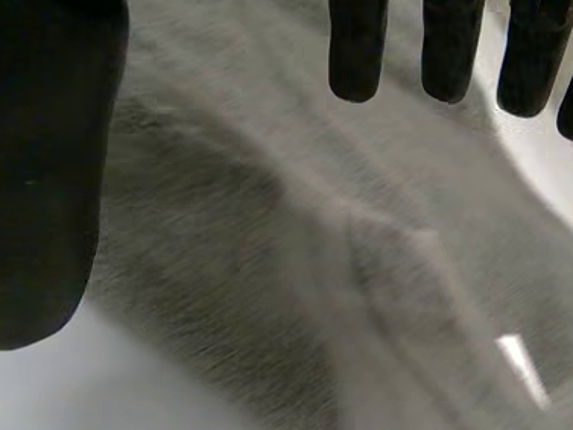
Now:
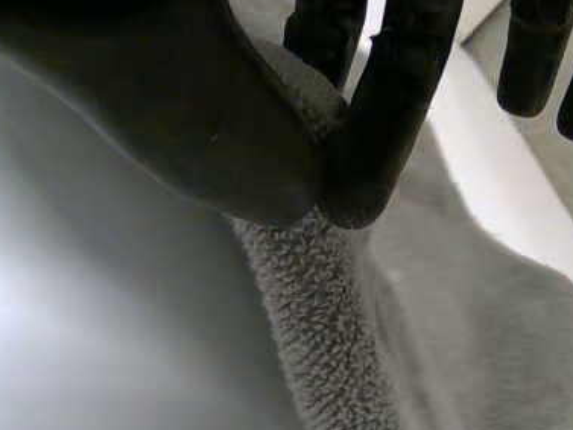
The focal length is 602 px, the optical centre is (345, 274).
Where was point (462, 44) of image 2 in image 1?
out of view
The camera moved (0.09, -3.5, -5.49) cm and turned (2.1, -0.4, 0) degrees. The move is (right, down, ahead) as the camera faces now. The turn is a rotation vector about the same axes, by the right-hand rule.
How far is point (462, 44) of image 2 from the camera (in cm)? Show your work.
Same point in image 1: out of view, so can't triangulate
Estimated depth ≈ 94.4 cm
